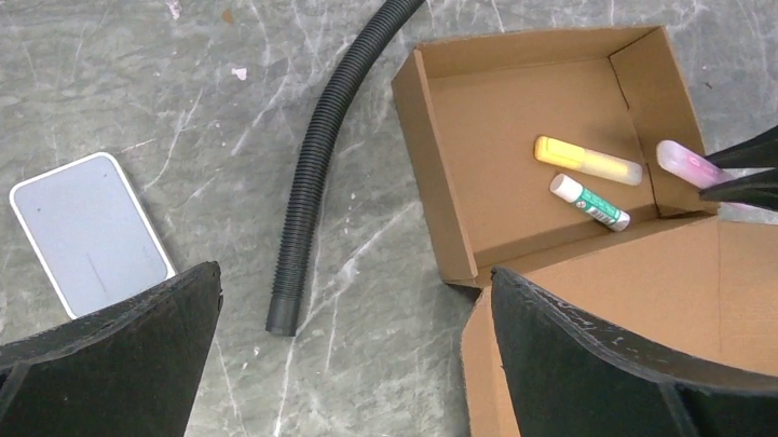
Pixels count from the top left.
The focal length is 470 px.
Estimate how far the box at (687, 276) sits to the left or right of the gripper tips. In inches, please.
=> Roughly 11.3 inches to the right for the box at (687, 276).
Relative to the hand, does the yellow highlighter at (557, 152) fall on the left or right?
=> From what I can see, right.
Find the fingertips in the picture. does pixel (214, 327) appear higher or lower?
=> Pixel (214, 327) is lower in the picture.
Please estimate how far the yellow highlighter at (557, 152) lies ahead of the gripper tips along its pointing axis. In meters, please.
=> Looks like 0.241 meters.
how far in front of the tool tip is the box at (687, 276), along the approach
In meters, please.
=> It's 0.144 meters.
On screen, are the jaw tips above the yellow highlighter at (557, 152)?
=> No.
